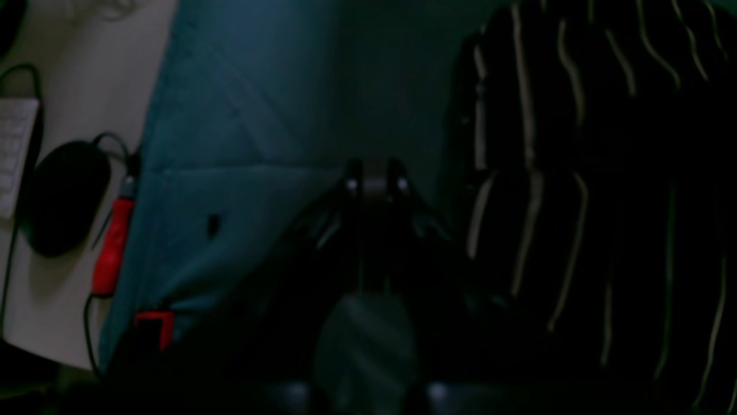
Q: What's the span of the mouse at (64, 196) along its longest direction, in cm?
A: 10.5 cm
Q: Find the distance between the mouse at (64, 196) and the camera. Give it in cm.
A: 26.2 cm
